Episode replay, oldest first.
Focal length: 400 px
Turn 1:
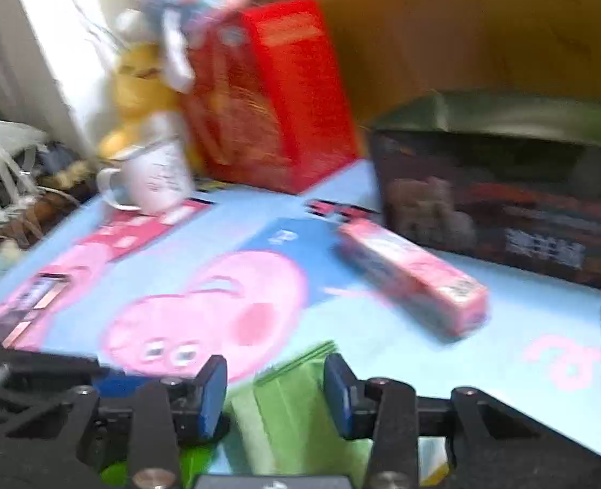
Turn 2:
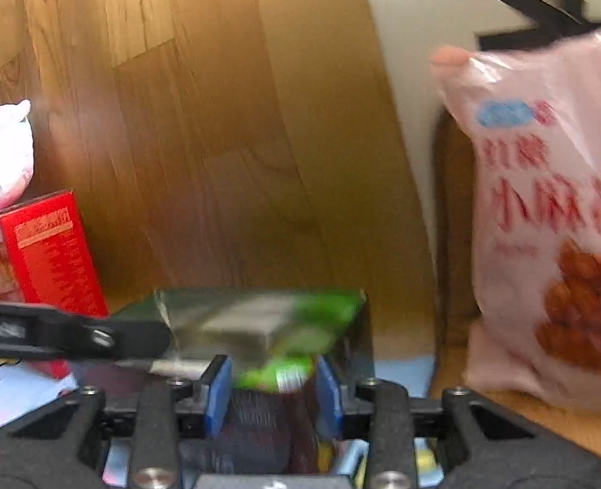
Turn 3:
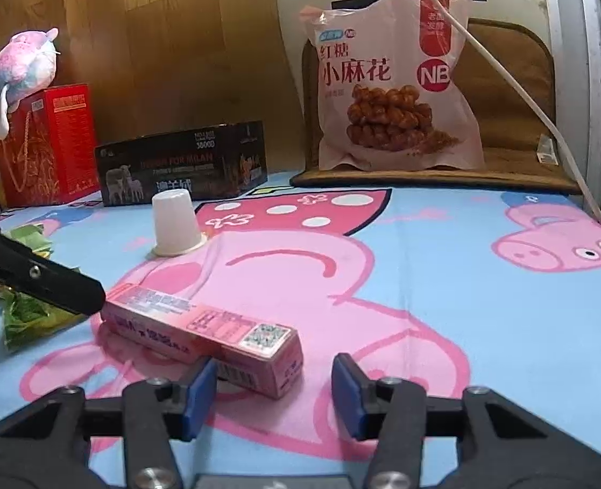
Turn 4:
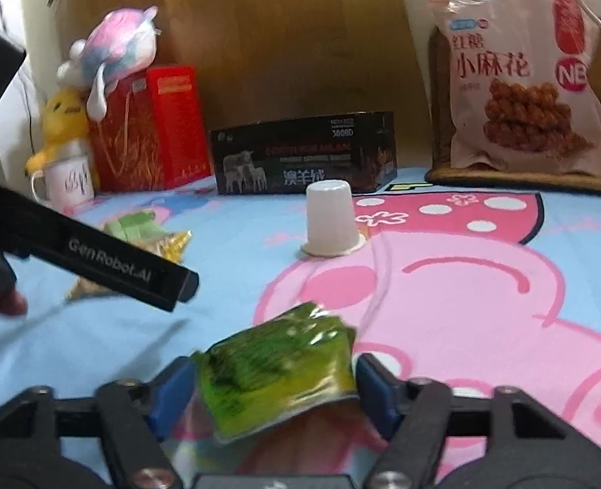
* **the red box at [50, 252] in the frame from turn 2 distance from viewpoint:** 37.3cm
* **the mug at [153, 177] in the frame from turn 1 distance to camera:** 46.9cm
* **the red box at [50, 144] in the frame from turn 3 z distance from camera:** 54.2cm
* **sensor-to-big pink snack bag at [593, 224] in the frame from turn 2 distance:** 18.6cm
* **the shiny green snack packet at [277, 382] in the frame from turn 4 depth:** 11.9cm
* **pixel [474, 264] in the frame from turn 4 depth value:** 23.0cm
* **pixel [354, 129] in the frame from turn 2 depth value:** 29.8cm
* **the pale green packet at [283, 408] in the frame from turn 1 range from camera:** 15.7cm
